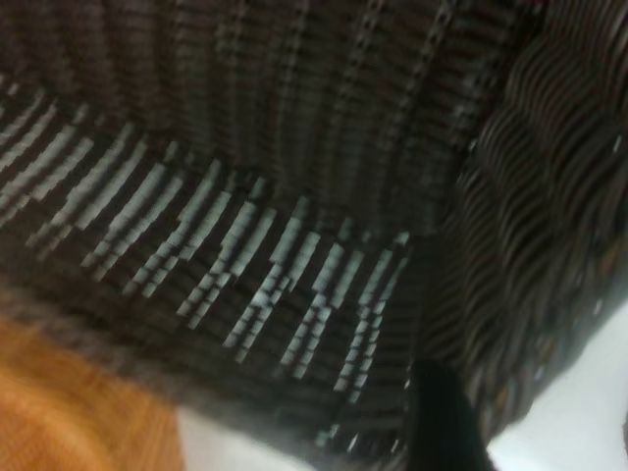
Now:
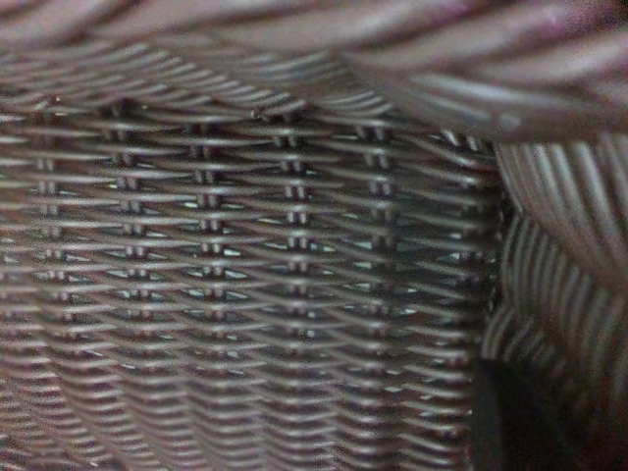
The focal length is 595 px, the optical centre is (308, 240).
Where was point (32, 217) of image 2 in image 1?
out of view
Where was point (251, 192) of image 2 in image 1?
out of view
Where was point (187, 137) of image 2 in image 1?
out of view
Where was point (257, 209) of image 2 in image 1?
out of view
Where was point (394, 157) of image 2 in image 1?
out of view
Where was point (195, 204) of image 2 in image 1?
out of view
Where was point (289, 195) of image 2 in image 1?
out of view
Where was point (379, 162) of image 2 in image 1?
out of view
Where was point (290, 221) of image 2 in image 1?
out of view
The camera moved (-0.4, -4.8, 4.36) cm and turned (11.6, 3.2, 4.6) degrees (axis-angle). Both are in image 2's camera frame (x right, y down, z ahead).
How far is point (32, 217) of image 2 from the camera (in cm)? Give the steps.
Same point in image 1: out of view, so can't triangulate
Depth ≈ 17.8 cm
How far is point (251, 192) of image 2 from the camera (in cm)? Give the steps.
Same point in image 1: out of view, so can't triangulate
Depth ≈ 15.9 cm
